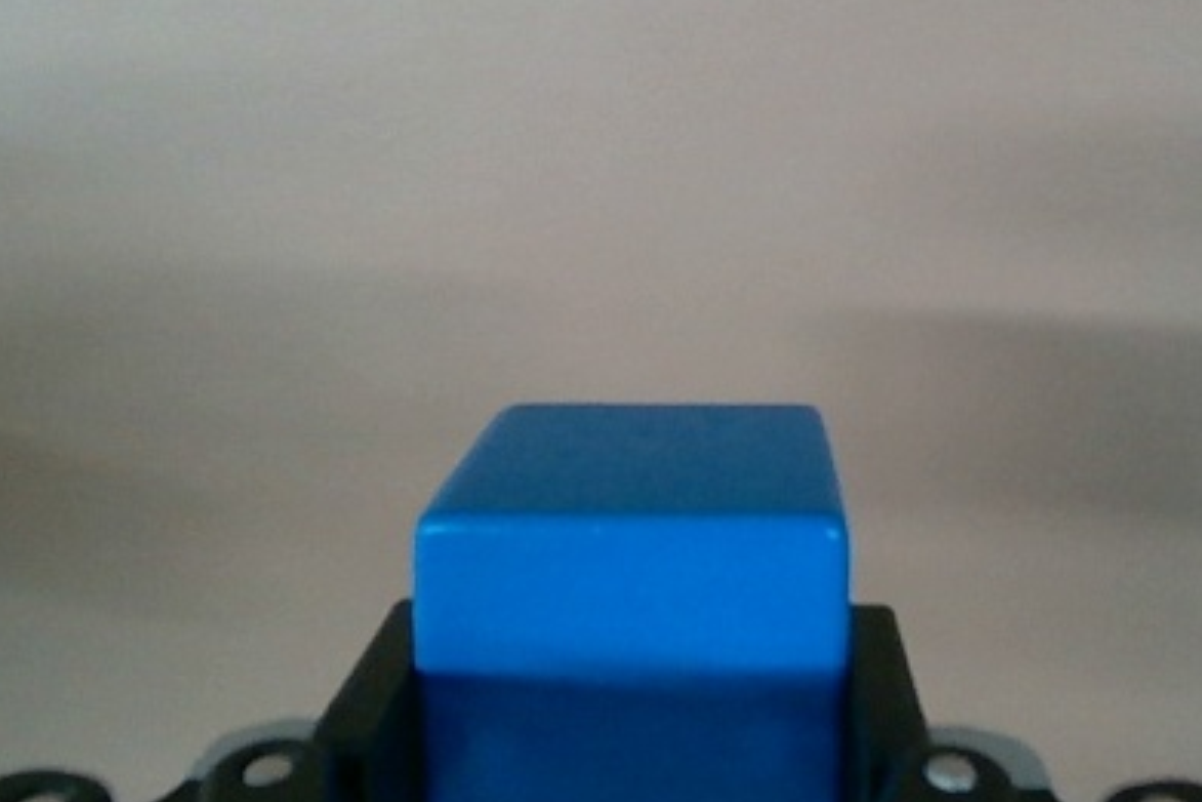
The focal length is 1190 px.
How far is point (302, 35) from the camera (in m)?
0.35
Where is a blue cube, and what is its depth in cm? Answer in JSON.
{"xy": [631, 677], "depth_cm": 13.2}
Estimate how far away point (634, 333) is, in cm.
35.1
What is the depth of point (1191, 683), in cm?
34.6
